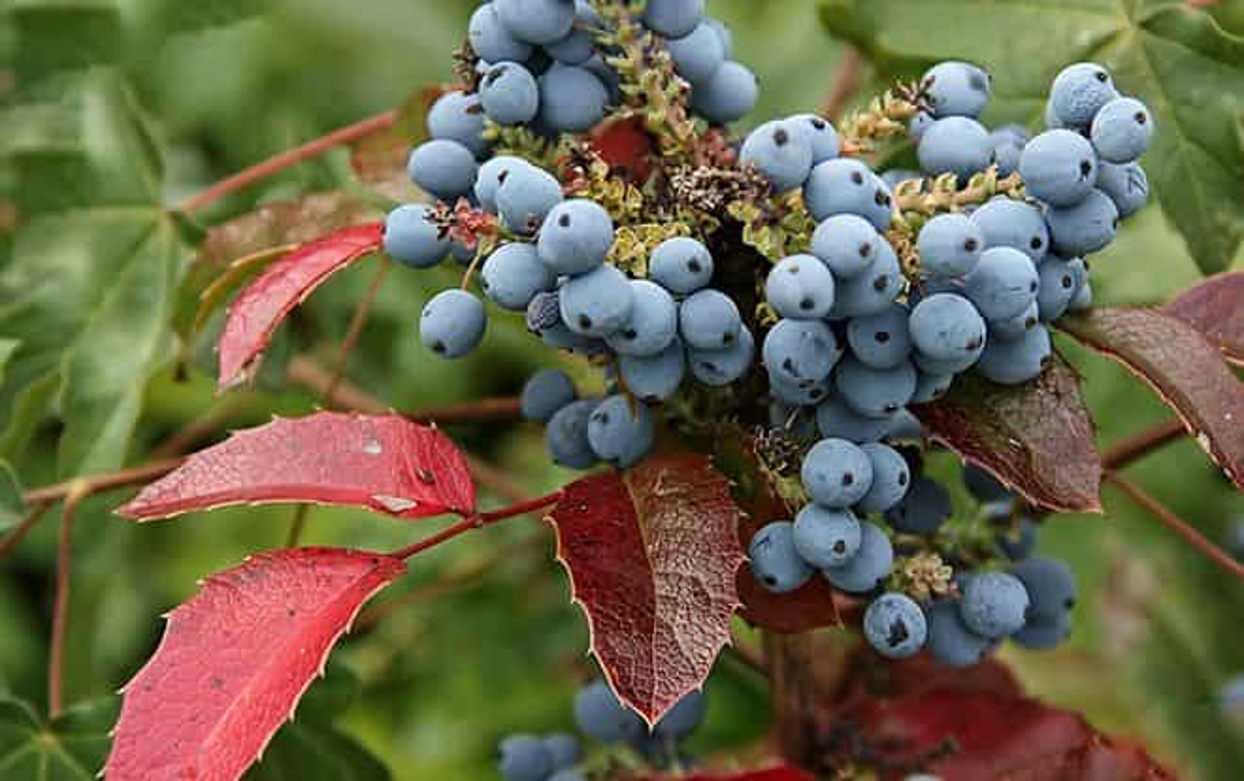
For this image, determine the depth of the reddish branch at (289, 159). Roughly is fine.
14in.
Compare the depth of the red leaflet at (321, 468) and the plant twig at (63, 602). Which is farther?
The plant twig.
Could you tell me how far apart the reddish branch at (289, 159) and the red leaflet at (321, 468) really are? Roughly is fine.
3in.
Guess how far the blue berry at (875, 387) is from the lens. Roughly is fine.
10in.
